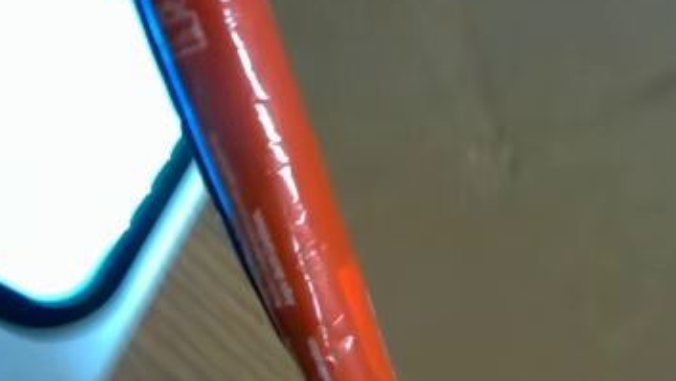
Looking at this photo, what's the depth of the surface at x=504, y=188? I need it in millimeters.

Maybe 241 mm.

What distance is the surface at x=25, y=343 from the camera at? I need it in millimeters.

Depth: 113 mm.

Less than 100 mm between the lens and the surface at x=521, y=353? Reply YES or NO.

NO

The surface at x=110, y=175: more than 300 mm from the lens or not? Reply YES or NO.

NO

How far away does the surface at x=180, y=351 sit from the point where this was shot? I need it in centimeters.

Approximately 22.2 cm.

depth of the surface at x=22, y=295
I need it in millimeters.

About 113 mm from the camera.

